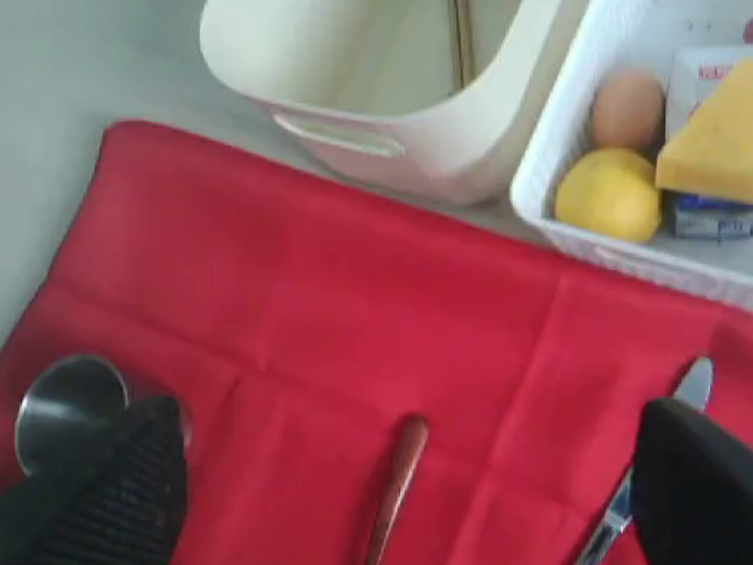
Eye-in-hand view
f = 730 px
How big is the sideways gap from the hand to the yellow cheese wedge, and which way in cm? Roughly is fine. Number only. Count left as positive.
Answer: -15
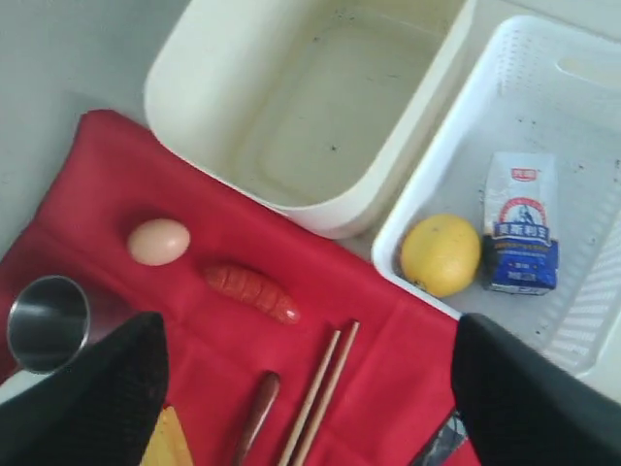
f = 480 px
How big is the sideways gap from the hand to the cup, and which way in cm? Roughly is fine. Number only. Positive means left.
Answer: 22
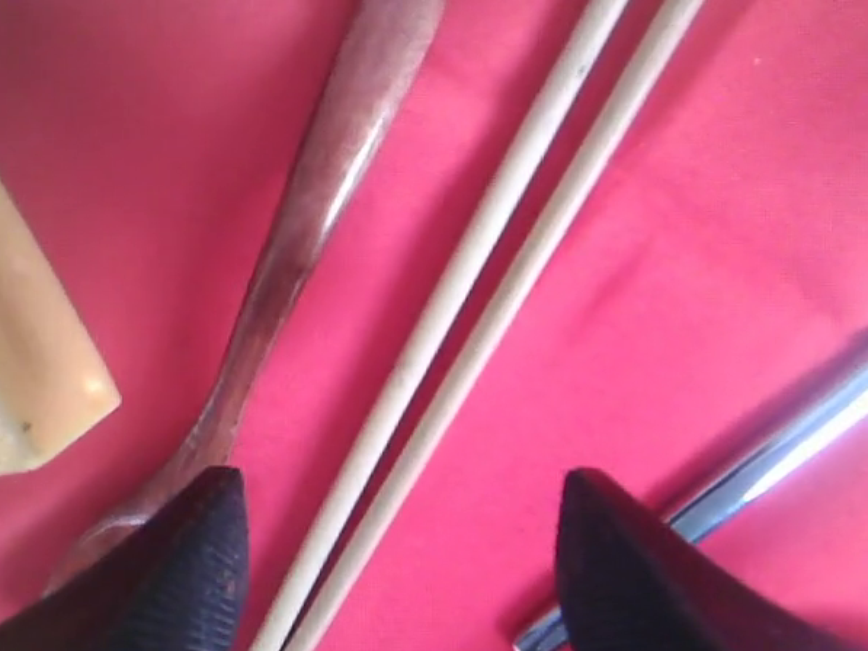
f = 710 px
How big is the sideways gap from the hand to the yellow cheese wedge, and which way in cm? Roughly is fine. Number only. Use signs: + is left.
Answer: 7
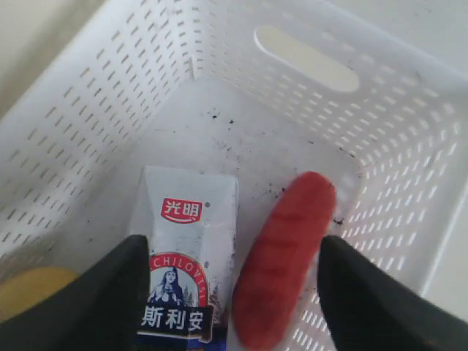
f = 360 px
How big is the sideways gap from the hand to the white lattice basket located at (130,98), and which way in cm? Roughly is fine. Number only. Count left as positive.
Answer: 5
